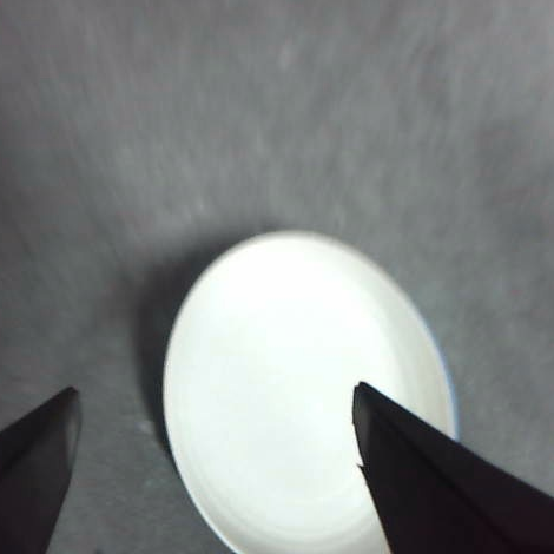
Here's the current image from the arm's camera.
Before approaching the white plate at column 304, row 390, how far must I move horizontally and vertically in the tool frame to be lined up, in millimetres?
It's 54 millimetres right and 121 millimetres down in the gripper's frame.
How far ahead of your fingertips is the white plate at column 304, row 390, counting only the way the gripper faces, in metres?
0.190 metres along the approach axis.
